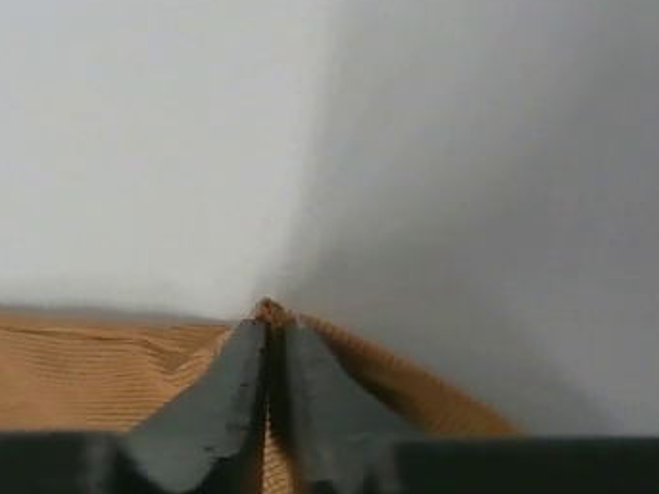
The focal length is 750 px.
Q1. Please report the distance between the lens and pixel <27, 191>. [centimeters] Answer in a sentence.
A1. The depth of pixel <27, 191> is 21.3 centimeters.

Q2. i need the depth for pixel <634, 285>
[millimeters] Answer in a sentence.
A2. Pixel <634, 285> has a depth from the camera of 135 millimeters.

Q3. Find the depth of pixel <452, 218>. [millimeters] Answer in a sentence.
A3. From the lens, pixel <452, 218> is about 150 millimeters away.

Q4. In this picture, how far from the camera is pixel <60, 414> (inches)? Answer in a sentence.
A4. The range from the camera to pixel <60, 414> is 8.6 inches.

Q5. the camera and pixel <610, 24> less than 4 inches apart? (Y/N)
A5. N

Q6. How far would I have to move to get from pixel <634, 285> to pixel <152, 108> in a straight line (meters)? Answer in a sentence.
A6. Pixel <634, 285> and pixel <152, 108> sit about 0.118 meters from each other.

